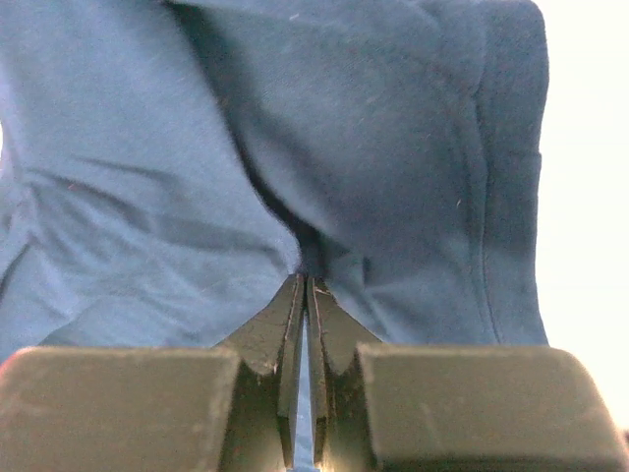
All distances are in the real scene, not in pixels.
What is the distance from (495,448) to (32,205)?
23.3 cm

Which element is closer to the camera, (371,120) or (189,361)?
(189,361)

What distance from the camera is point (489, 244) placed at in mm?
133

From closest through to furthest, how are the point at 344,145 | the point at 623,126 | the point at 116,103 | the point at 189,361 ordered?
the point at 189,361 → the point at 623,126 → the point at 344,145 → the point at 116,103

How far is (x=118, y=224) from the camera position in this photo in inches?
7.30

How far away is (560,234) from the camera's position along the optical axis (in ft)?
0.407

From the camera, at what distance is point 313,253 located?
0.161 m

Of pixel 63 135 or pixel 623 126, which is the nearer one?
pixel 623 126

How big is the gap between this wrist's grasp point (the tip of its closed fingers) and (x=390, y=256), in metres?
0.035

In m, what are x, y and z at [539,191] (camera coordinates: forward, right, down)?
(0.117, 0.069, -0.013)

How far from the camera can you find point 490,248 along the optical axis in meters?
0.134

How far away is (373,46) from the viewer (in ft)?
0.341

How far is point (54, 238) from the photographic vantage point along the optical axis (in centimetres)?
19.8

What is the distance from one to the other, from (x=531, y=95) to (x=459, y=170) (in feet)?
0.093

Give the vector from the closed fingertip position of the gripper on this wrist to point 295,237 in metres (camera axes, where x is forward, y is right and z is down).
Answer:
(0.010, -0.004, -0.018)

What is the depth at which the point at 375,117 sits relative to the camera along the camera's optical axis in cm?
11.8

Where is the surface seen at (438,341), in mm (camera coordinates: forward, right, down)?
(172, 56, 48)

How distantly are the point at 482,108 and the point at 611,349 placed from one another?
4.44 inches

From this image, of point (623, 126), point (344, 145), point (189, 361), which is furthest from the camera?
point (344, 145)

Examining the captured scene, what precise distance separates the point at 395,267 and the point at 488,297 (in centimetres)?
3.7

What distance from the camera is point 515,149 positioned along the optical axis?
11.0 cm

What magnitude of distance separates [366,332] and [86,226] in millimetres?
163

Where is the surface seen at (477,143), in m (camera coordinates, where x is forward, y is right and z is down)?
(0.113, 0.048, -0.027)

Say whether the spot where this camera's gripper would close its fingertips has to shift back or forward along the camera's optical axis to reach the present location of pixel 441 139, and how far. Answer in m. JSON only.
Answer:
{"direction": "back", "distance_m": 0.034}

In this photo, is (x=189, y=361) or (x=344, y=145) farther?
(x=344, y=145)

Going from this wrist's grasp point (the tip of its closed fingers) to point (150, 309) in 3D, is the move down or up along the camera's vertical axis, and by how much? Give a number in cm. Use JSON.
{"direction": "down", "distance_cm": 3.1}

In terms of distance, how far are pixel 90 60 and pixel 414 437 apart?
6.33 inches
